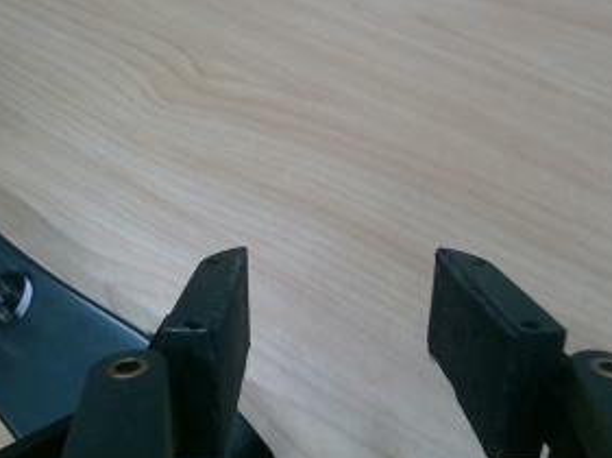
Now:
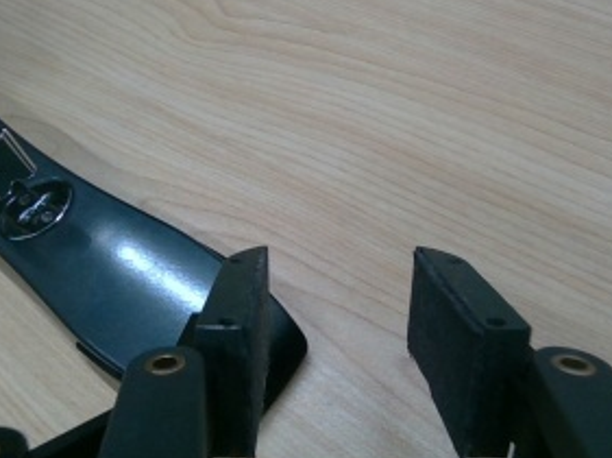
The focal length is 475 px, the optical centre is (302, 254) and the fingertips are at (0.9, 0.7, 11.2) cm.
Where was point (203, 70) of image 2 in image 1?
[175, 138]
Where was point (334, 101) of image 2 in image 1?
[309, 176]
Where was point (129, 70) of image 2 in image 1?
[98, 136]
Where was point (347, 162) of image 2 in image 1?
[321, 246]
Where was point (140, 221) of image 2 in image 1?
[104, 318]
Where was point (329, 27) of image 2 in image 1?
[306, 92]
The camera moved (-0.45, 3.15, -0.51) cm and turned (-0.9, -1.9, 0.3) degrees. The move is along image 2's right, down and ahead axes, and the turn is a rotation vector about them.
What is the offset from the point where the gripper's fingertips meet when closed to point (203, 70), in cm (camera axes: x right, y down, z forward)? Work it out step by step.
In image 1: (175, 138)
Lens distortion: small
With the camera's turn undone = (175, 138) rotated by (0.9, 1.9, -0.3) degrees = (191, 132)
Disparity in y = 132 - 70 = 62 px
Pixels from centre = 132 - 254 = -122 px
Depth = (focal length * move down - pixels from centre * move ahead) / disparity = (475 * 3.15 - (-122) * (-0.51)) / 62 = (1496.25 - 62.22) / 62 = 1434.03 / 62 = 23.1 cm
Right of the camera = (x - centre x) * depth / focal length = (203 - 302) * 23.1 / 475 = -4.8 cm
Down from the camera = (y - centre y) * depth / focal length = (70 - 254) * 23.1 / 475 = -8.9 cm
From the fingertips = (right, down, depth) - fingertips = (-4.8, -8.9, 23.1) - (0.9, 0.7, 11.2) = (-5.7, -9.6, 11.9) cm
If I closed now, would that point be between the fingertips? no
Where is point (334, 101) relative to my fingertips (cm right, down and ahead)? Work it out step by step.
In image 1: (309, 176)
Lens distortion: small
With the camera's turn undone = (309, 176) rotated by (0.9, 1.9, -0.3) degrees = (324, 168)
Disparity in y = 168 - 101 = 67 px
Pixels from centre = 168 - 254 = -86 px
Depth = (focal length * move down - pixels from centre * move ahead) / disparity = (475 * 3.15 - (-86) * (-0.51)) / 67 = (1496.25 - 43.86) / 67 = 1452.39 / 67 = 21.7 cm
Right of the camera = (x - centre x) * depth / focal length = (334 - 302) * 21.7 / 475 = 1.5 cm
Down from the camera = (y - centre y) * depth / focal length = (101 - 254) * 21.7 / 475 = -7.0 cm
From the fingertips = (right, down, depth) - fingertips = (1.5, -7.0, 21.7) - (0.9, 0.7, 11.2) = (0.6, -7.7, 10.5) cm
If I closed now, would that point be between the fingertips? no
